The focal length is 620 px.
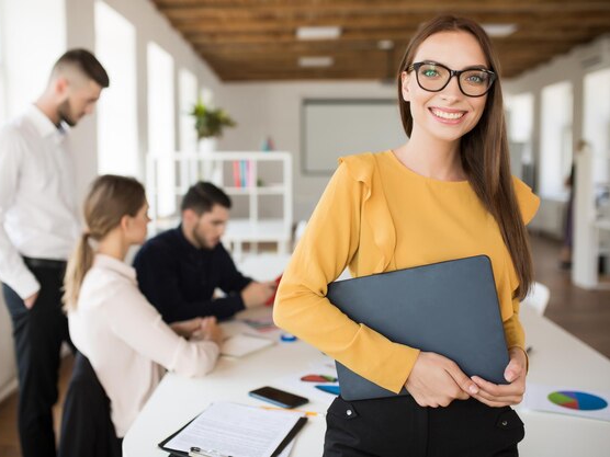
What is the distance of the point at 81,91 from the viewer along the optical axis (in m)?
2.45

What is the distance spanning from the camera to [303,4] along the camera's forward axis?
6668 mm

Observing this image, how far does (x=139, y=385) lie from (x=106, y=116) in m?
4.47

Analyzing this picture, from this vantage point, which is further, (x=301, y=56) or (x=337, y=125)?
(x=337, y=125)

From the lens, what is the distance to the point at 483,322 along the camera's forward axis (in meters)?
1.02

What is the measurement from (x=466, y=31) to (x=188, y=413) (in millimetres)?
1058

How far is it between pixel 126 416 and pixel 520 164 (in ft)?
36.0

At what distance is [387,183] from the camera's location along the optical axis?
1069 mm

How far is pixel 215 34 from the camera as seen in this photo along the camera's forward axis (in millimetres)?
8503

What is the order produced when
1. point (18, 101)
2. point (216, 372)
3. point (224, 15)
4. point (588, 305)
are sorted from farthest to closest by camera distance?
point (224, 15), point (588, 305), point (18, 101), point (216, 372)

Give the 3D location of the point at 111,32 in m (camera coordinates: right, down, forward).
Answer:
(-1.82, -1.85, 5.87)

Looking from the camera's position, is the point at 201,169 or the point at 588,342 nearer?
the point at 588,342

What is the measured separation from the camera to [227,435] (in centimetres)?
135

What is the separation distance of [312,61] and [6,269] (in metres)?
8.82

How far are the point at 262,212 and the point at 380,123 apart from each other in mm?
3152

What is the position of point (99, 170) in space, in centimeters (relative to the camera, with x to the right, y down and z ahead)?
(-173, -49, 526)

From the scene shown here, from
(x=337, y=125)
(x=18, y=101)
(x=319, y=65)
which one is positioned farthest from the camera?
(x=337, y=125)

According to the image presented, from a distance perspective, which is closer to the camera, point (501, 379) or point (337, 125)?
point (501, 379)

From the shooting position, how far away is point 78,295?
6.09 feet

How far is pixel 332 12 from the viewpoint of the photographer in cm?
715

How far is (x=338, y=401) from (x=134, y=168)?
18.5 ft

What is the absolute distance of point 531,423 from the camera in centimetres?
147

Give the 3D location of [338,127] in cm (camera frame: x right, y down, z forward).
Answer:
(71, -213, 1312)
